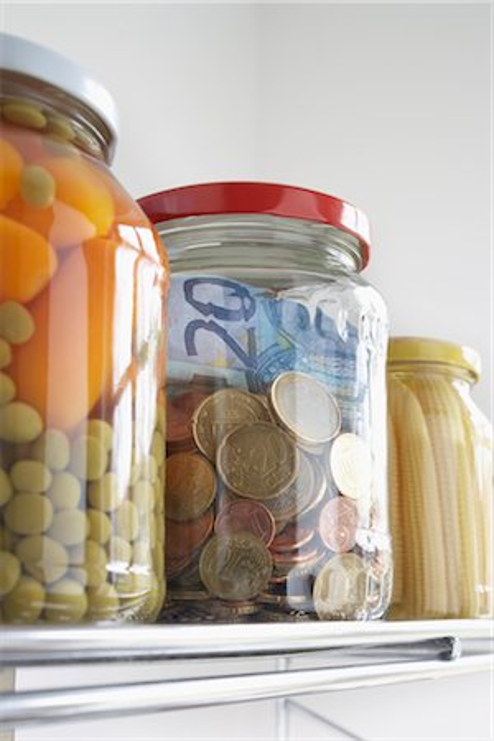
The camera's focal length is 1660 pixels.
### How distant is the preserved corn cob seen at x=419, y=506 from the yellow jar lid seen at x=433, y=353? Round it.
I get 6 cm.

### How far does the yellow jar lid seen at x=433, y=353 lie from the point of view of this shot? Round it.
I'd say 65 cm.

### Which sits further from the lens, the point at x=173, y=366 or the point at x=149, y=162?
The point at x=149, y=162 sits farther back.

